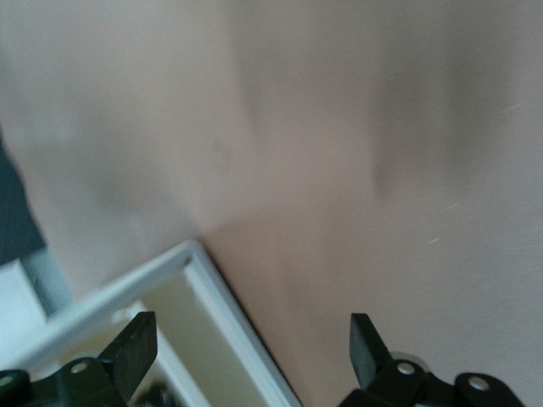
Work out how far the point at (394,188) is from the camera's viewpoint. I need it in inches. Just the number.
8.1
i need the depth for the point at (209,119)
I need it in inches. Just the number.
10.8
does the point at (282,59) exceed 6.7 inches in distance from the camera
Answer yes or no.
yes
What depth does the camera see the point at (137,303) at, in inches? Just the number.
10.9
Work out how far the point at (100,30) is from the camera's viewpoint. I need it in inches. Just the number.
12.1
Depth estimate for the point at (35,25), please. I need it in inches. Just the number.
14.5
